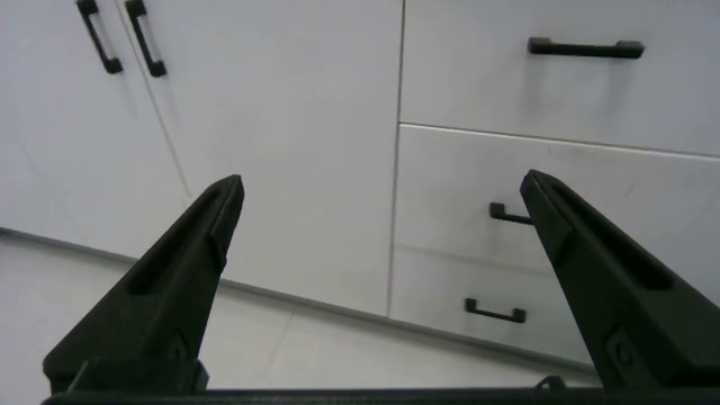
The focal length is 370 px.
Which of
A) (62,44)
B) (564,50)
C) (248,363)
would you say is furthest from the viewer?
(248,363)

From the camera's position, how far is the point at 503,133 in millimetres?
446

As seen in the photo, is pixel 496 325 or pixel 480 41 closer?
pixel 480 41

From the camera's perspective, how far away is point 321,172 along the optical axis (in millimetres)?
545

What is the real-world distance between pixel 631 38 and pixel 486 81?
0.14 meters

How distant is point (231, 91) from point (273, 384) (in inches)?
21.39

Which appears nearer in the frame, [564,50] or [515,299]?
[564,50]

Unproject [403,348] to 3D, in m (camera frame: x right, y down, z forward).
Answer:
(0.093, 0.286, 0.754)

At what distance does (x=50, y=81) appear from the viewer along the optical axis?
1.885 feet

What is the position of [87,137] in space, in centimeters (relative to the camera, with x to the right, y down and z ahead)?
(-46.6, -12.3, 62.8)

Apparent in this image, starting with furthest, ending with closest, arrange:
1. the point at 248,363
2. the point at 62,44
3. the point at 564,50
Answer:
the point at 248,363 > the point at 62,44 > the point at 564,50

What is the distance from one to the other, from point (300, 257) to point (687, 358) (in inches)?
24.61

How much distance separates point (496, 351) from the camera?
0.74 meters

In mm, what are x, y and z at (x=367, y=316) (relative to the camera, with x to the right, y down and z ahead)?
(19, 230, 784)

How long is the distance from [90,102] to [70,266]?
0.53m

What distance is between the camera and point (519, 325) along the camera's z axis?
63.4cm

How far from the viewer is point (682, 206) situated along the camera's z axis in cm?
44.0

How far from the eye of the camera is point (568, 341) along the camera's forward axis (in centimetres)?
62.7

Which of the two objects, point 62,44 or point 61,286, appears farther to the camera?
point 61,286

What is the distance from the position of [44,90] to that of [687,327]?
2.621ft

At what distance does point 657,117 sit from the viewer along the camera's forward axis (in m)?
0.39

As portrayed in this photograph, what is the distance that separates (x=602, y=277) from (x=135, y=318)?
10.5cm

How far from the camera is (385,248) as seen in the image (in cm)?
60.3
